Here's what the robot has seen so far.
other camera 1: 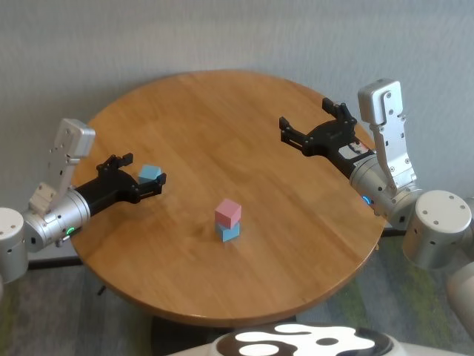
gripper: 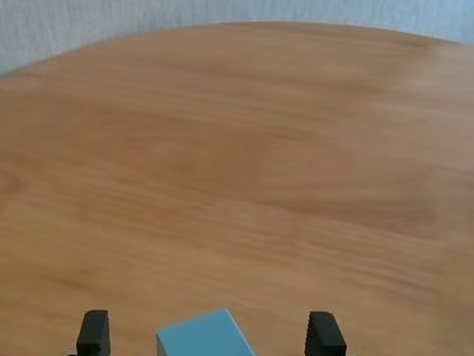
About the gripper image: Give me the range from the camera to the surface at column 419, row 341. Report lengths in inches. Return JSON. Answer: {"value_in": 9.0}
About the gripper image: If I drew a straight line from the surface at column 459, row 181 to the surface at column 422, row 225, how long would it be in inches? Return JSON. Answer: {"value_in": 2.2}
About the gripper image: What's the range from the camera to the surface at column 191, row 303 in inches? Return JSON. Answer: {"value_in": 9.3}
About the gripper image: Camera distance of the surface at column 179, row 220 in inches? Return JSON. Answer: {"value_in": 11.1}
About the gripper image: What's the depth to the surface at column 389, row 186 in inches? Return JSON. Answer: {"value_in": 12.6}
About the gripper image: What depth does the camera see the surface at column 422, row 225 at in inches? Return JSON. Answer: {"value_in": 11.5}
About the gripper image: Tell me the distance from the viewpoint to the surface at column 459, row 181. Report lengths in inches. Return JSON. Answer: {"value_in": 13.0}
